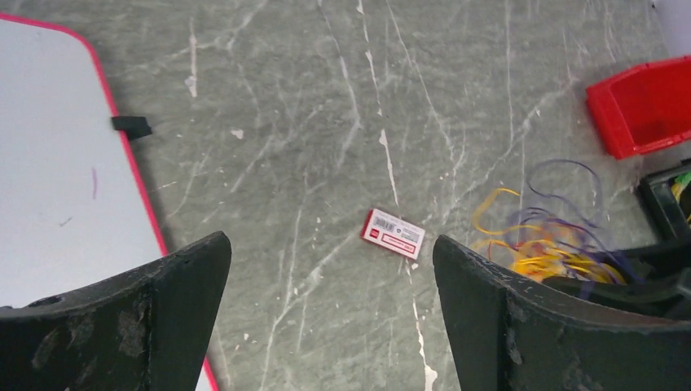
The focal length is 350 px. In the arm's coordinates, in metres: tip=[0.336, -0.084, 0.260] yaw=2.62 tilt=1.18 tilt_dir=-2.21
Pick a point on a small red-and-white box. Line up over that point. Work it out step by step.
Small red-and-white box: pixel (389, 232)
Where the gripper would land: (278, 273)
Gap right in the picture ≈ 0.123 m
Gap up in the picture ≈ 0.049 m
Picture right, in the arm's axes = (cos(yaw), sin(yaw)) = (cos(2.62), sin(2.62)) = (-0.867, 0.498)
Picture up, in the arm's axes = (-sin(yaw), cos(yaw)) = (-0.498, -0.867)
Move = gap right * picture right + gap up * picture up = 0.123 * (-0.867, 0.498) + 0.049 * (-0.498, -0.867) = (-0.131, 0.019) m
Target = tip + move = (0.336, -0.084) + (-0.131, 0.019) = (0.205, -0.065) m
Length of the move = sqrt((-0.131)^2 + 0.019^2) = 0.132 m
Lined up before the move (within 0.02 m)? 0.132 >= 0.02, so no
